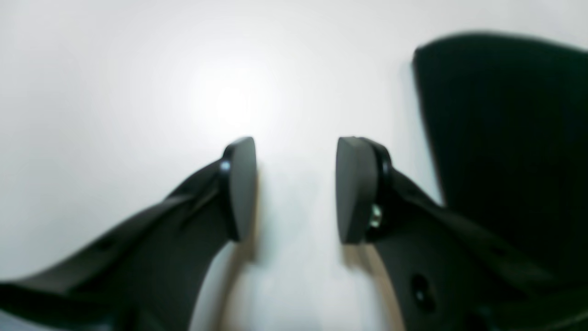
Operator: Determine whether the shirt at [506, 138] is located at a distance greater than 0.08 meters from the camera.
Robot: yes
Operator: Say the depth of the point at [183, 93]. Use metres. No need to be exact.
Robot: approx. 0.15 meters
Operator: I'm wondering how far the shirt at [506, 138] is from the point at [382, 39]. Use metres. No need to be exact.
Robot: approx. 0.09 meters
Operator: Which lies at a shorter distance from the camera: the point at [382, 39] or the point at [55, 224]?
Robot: the point at [55, 224]
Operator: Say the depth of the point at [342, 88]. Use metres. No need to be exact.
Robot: approx. 0.15 meters
